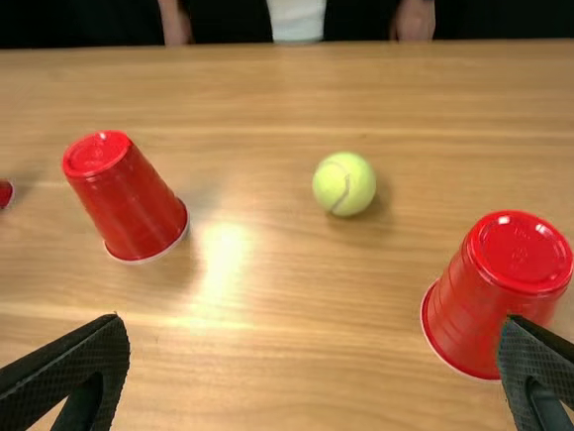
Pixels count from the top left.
A list sorted from nearest to farthest from the camera puts the tennis ball at [343, 180] before the red cup at [511, 267]. Is that order wrong or correct? Answer: Wrong.
If this photo were flipped left-to-right, would the red cup at [511, 267] be to the left or right of the tennis ball at [343, 180]? Answer: Left.
If the tennis ball at [343, 180] were slid straight toward the red cup at [511, 267], would it move right or left across the image? Answer: Right.
With only the camera's flash as light, would the tennis ball at [343, 180] receive more flash light than the red cup at [511, 267]? Answer: No.
